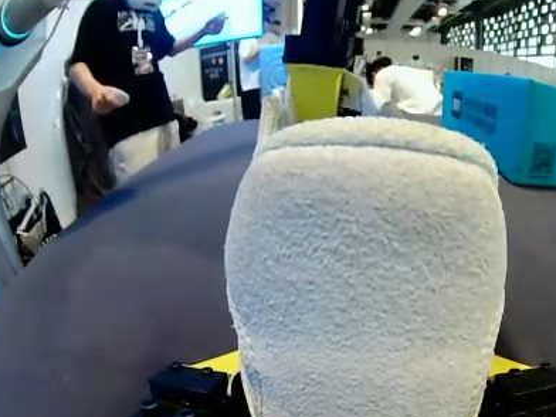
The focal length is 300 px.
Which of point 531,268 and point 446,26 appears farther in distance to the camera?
point 446,26

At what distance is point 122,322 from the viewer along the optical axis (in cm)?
18.6

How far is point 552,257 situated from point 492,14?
8359 millimetres

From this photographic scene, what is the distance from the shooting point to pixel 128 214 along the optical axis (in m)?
0.368

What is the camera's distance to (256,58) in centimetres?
295.9

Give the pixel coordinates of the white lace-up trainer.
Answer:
[366, 275]

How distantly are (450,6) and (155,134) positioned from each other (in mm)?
7858

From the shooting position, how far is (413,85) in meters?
1.994

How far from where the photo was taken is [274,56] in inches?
109.51

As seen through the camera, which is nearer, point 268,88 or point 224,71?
point 268,88

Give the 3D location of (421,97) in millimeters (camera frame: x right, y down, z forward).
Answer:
(1015, -868, 1939)

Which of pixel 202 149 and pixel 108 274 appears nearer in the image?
pixel 108 274

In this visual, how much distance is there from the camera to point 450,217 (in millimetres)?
49

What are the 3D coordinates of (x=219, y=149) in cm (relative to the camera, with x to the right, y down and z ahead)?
(-12.6, -12.1, 60.6)

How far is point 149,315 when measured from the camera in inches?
7.42

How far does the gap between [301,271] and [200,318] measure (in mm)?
147

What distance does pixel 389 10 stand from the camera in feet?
19.351

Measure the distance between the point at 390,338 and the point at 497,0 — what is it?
8.427 metres
